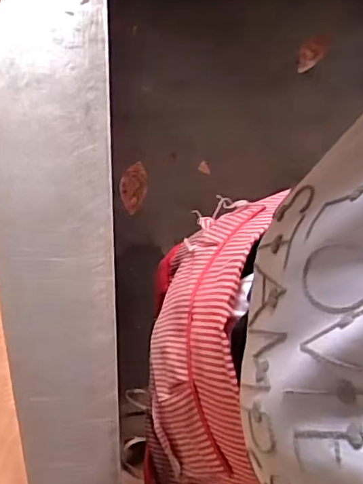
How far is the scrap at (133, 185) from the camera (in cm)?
158.0
